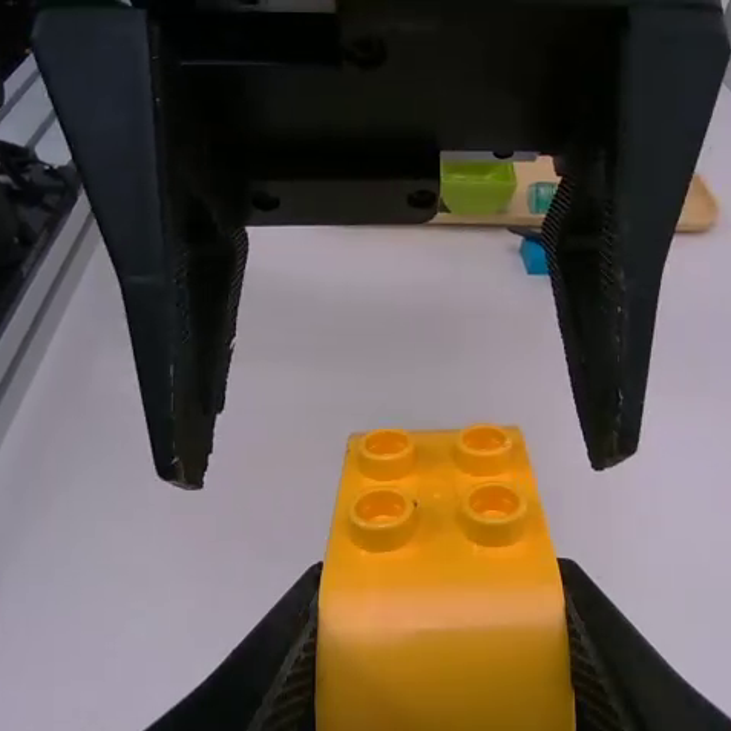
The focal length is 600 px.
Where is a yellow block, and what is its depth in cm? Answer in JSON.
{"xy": [442, 613], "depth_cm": 7.4}
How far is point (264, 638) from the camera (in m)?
0.068
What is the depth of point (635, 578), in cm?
32.3
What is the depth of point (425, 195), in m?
0.151
